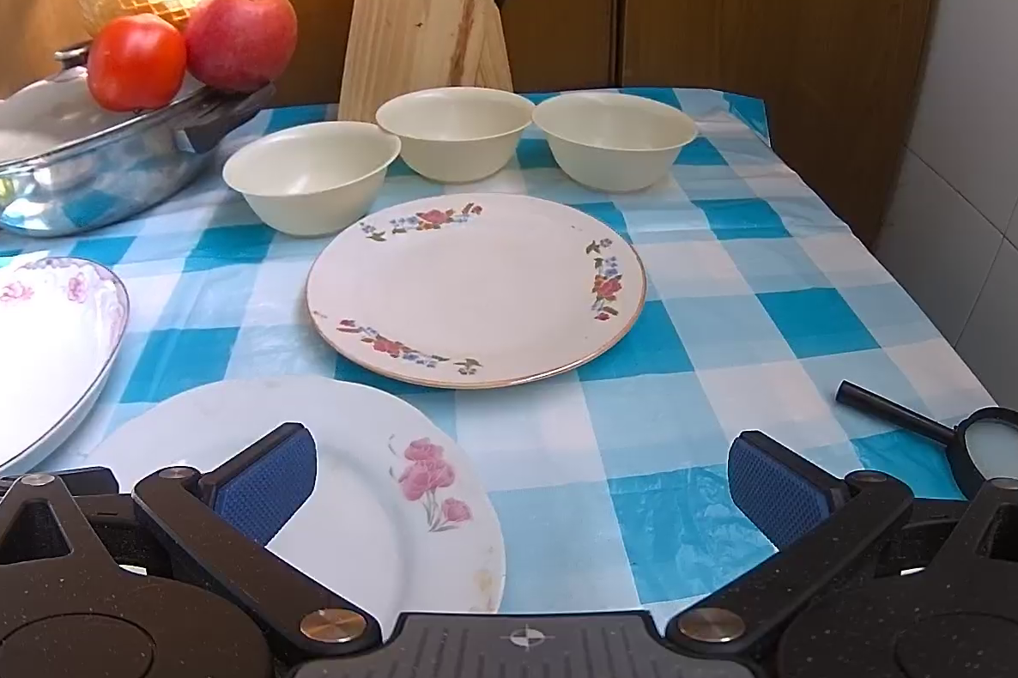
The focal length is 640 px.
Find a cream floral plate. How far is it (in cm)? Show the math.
Position in the image: (477, 292)
Edge pixels: (306, 291), (645, 291)
Size in the image = 645 − 306 = 339 px
Physical size ≈ 17.1 cm
Distance = focal length × physical size / size in the image = 640 × 17.1 / 339 = 32.3 cm
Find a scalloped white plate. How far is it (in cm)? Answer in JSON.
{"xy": [357, 481], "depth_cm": 22.7}
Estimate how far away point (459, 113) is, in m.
0.484
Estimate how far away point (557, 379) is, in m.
0.287
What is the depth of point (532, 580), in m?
0.203
